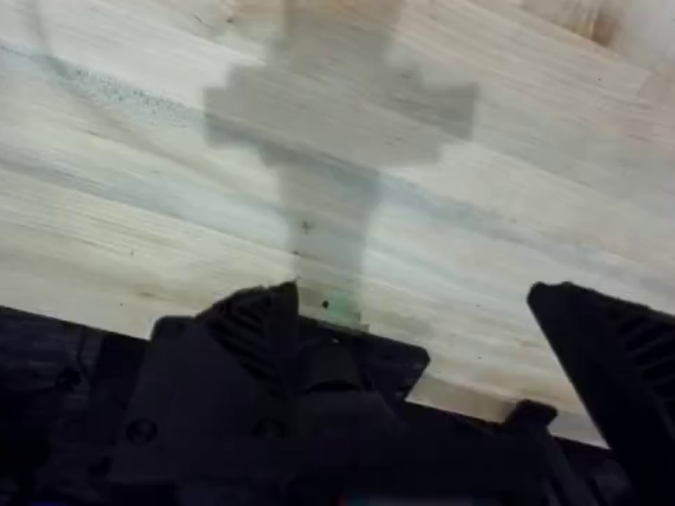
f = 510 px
Which has the larger distance to the camera, the spot at (35, 99) or the spot at (49, 415)? Answer in a sentence.
The spot at (49, 415) is more distant.

how far the spot at (633, 187) from the spot at (49, 415)
(Unit: inches) Tell me briefly.
Around 59.2 in.

How much further from the camera does the spot at (428, 107) appear to be than the spot at (145, 33), in inches? Tell me briefly.
2.0 in behind.

Find the difference in distance from the camera, the spot at (23, 353) versus the spot at (633, 187). (Unit: inches) Answer in a sentence.
It's 33.0 in farther away.

How far back from the lens is the spot at (296, 41), in inches? Answer in a sentence.
It's about 13.6 in away.

How far do you reckon the spot at (296, 41) is from the spot at (35, 99), in inches? Tell me briefly.
About 7.3 in, straight-line.

